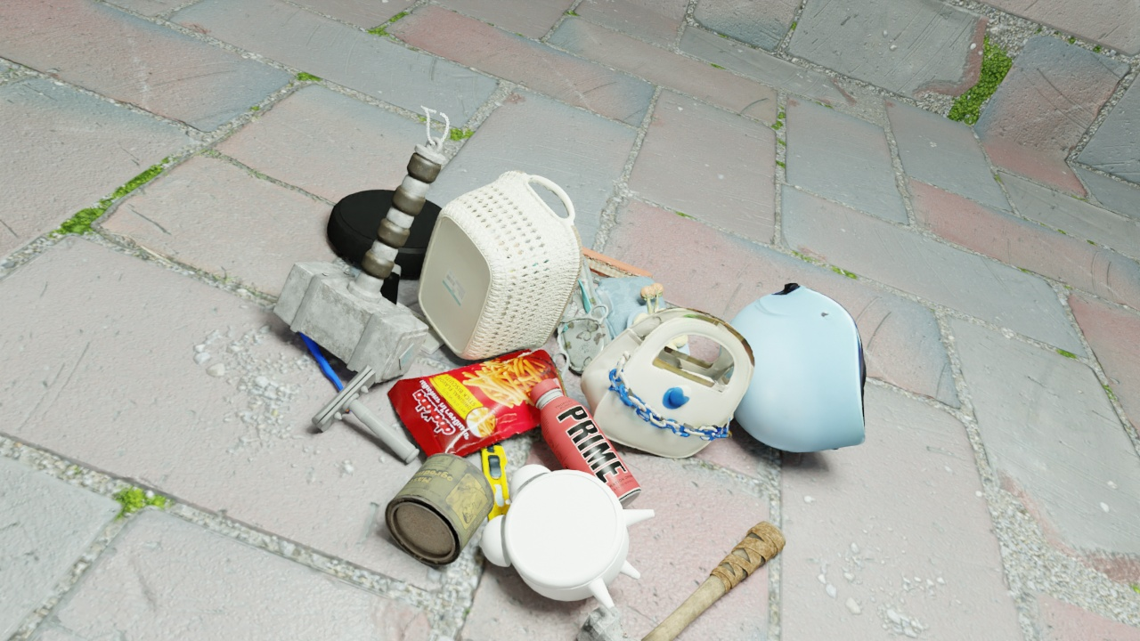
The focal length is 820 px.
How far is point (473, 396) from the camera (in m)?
0.99
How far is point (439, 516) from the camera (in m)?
0.81
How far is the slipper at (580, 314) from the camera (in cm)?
120.0
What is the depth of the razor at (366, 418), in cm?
94.0
